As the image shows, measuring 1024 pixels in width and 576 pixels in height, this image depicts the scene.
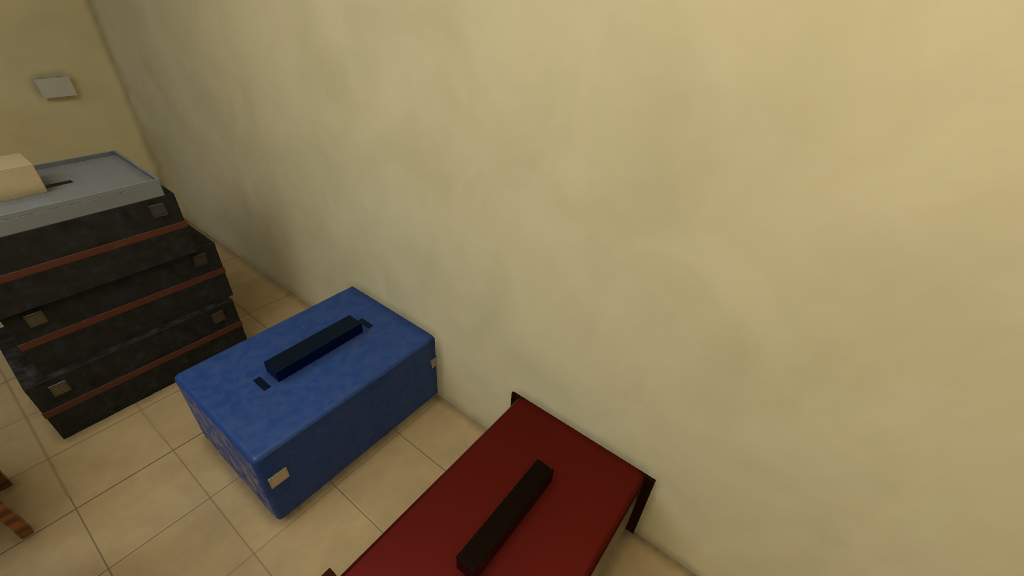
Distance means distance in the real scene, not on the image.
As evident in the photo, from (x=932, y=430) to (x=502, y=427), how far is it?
1085mm

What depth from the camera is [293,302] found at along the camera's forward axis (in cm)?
251.3

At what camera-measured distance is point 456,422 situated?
75.24 inches

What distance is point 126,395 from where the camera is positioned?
6.092 ft

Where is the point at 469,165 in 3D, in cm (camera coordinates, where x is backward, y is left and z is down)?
(-130.0, 12.3, -35.5)

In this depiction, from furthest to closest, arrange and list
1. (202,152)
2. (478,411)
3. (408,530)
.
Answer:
(202,152)
(478,411)
(408,530)

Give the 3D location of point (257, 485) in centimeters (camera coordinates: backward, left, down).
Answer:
(-144.9, 82.3, 63.9)

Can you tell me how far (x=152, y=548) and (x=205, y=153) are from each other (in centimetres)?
196.2

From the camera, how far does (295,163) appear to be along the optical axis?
1913 millimetres

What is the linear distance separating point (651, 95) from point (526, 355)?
89.8 centimetres

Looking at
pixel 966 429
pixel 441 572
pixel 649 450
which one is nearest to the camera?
pixel 966 429

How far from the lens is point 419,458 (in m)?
1.76

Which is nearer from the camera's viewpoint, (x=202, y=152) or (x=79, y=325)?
(x=79, y=325)

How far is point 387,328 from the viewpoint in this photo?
6.076ft

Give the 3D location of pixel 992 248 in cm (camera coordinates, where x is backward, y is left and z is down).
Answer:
(-69.8, -74.9, -6.2)

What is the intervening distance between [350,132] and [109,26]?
216.0 cm

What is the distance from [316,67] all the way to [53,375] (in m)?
1.48

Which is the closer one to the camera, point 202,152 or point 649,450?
point 649,450

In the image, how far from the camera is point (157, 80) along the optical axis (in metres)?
2.44

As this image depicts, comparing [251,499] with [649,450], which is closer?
[649,450]

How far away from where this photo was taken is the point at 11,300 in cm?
146.3

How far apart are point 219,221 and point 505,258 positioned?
2337 millimetres

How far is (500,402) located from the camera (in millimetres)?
1739
